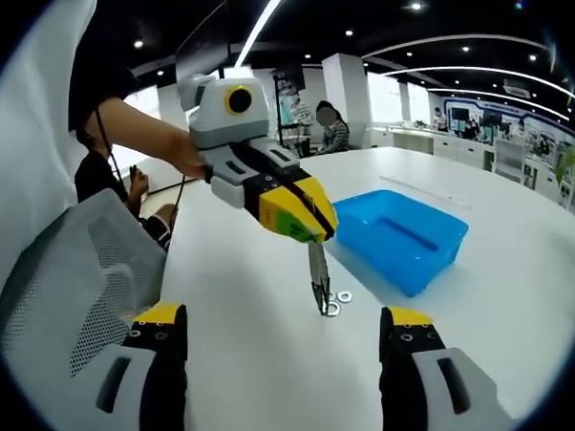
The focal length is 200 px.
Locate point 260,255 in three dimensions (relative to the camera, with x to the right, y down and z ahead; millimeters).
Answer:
(-39, 57, 280)

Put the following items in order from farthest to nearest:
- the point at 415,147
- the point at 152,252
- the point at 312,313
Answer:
the point at 415,147, the point at 152,252, the point at 312,313

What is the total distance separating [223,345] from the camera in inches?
6.00

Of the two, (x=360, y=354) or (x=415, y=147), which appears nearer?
(x=360, y=354)

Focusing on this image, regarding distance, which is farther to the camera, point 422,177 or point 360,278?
point 422,177

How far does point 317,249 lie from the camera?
13.7 cm

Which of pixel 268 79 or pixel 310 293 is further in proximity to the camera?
pixel 268 79

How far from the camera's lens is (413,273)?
0.536ft

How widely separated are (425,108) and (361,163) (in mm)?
6728

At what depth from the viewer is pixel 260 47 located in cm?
299.4

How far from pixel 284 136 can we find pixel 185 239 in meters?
2.15

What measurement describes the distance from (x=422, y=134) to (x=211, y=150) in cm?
341.5

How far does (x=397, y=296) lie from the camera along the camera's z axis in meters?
0.18

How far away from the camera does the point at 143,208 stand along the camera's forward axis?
3.04 metres

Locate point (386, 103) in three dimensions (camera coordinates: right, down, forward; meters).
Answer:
(2.747, -3.108, 4.491)

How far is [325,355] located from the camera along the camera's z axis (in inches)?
5.35

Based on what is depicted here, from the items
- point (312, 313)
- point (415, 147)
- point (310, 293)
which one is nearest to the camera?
point (312, 313)

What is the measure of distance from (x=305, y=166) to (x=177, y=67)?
1081 mm

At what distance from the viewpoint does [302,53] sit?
3.41m

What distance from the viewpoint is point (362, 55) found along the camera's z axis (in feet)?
10.88

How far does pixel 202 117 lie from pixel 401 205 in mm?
299

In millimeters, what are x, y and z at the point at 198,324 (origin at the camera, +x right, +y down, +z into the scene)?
(-94, 114, 175)

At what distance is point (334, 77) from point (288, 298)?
474.8 cm
